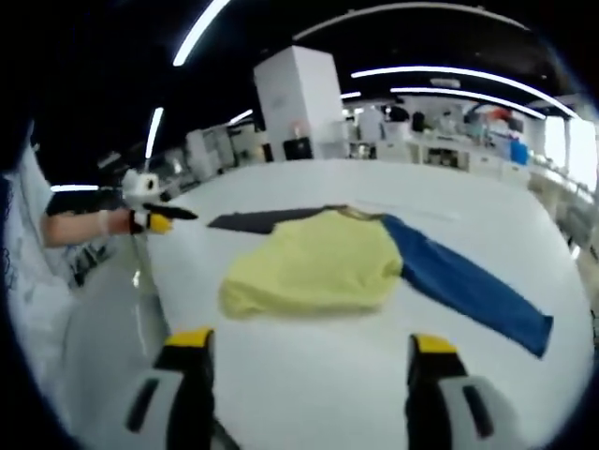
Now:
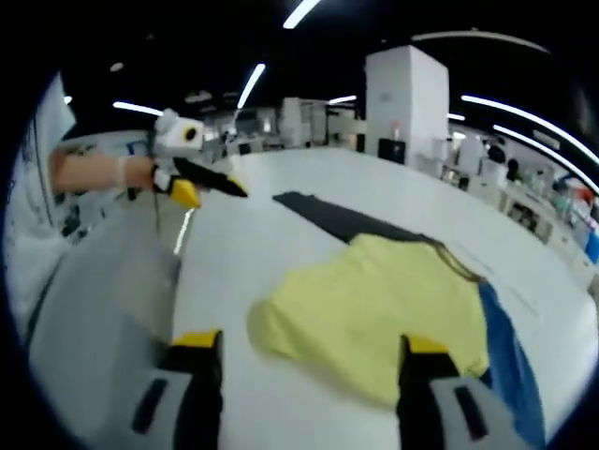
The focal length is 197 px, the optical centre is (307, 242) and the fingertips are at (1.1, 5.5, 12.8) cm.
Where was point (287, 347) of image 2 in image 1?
[250, 303]
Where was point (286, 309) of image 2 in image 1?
[240, 280]
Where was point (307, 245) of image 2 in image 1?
[242, 246]
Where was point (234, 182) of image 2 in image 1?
[186, 210]
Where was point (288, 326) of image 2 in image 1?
[245, 289]
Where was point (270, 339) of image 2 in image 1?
[236, 303]
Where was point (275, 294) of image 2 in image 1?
[229, 274]
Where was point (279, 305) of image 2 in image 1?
[233, 279]
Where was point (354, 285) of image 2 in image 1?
[282, 255]
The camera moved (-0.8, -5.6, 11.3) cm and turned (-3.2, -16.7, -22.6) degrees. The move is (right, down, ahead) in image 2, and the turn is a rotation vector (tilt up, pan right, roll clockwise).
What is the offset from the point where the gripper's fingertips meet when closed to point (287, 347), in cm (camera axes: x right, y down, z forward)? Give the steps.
Match in image 1: (250, 303)
Lens distortion: too large to triangulate
Estimated depth: about 18.7 cm
Right of the camera: about -2.1 cm
Down from the camera: about 11.1 cm
Offset = (right, down, depth) - fingertips = (-2.1, 11.1, 18.7) - (1.1, 5.5, 12.8) = (-3.2, 5.6, 5.9) cm
Would closing now pinch that exact spot? no
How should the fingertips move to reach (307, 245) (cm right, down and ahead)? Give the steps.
Match in image 1: (242, 246)
Lens distortion: small
Without the rotation = (242, 246) rotated by (3.2, 16.7, 22.6) degrees = (305, 222)
Shift in y = 222 - 245 = -23 px
Pixels from centre = 222 - 242 = -20 px
Depth = (focal length * move down - pixels from centre * move ahead) / shift = (197 * (-5.6) - (-20) * 11.3) / (-23) = (-1103.2 - (-226)) / (-23) = -877.2 / (-23) = 38.1 cm
Right of the camera = (x - centre x) * depth / focal length = (307 - 307) * 38.1 / 197 = 0.0 cm
Down from the camera = (y - centre y) * depth / focal length = (245 - 242) * 38.1 / 197 = 0.6 cm
Offset = (right, down, depth) - fingertips = (0.0, 0.6, 38.1) - (1.1, 5.5, 12.8) = (-1.1, -4.9, 25.3) cm
Would closing now pinch that exact spot? no
